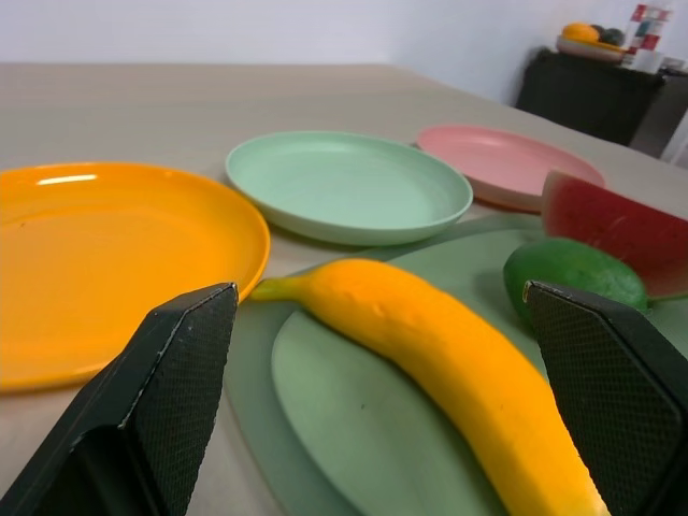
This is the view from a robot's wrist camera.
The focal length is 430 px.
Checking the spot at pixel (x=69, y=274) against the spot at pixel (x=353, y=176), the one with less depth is the spot at pixel (x=69, y=274).
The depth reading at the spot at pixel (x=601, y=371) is 7.3 cm.
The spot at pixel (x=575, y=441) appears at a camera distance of 8.2 cm.
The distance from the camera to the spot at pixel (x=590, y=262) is 21.9 cm.
